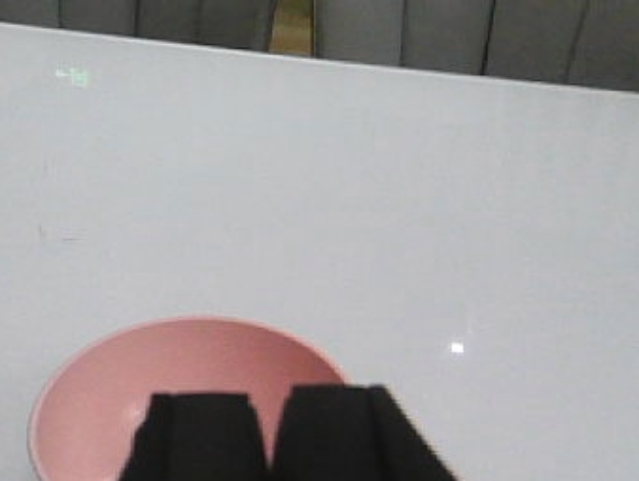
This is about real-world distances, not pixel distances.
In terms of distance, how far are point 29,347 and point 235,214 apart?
0.188 meters

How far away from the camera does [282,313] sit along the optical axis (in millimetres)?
543

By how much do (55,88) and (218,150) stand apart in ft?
0.618

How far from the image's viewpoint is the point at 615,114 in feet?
2.702

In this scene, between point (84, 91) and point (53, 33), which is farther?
point (53, 33)

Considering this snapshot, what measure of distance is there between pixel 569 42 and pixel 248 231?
75.1 centimetres

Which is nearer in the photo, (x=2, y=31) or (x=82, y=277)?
(x=82, y=277)

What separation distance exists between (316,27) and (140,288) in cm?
73.8

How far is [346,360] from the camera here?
510 mm

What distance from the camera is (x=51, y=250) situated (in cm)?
58.2

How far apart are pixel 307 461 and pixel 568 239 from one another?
563 mm

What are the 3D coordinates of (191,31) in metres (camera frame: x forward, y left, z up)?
(1.338, 0.186, 0.305)

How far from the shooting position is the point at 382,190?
683 millimetres

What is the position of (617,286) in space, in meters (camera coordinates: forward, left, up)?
(0.594, -0.183, -0.028)

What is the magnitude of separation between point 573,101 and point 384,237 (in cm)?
31.1

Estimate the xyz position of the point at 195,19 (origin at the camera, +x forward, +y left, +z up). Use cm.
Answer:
(132.9, 17.9, 31.9)

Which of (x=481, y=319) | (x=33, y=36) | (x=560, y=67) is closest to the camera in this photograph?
(x=481, y=319)

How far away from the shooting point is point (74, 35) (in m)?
0.934

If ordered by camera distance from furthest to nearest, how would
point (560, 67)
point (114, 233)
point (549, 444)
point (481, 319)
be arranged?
point (560, 67) > point (114, 233) > point (481, 319) > point (549, 444)

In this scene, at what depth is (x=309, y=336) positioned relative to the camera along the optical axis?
52.7 centimetres

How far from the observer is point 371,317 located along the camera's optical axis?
21.49 inches

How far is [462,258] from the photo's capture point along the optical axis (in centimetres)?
61.0

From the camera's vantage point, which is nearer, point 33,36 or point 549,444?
point 549,444
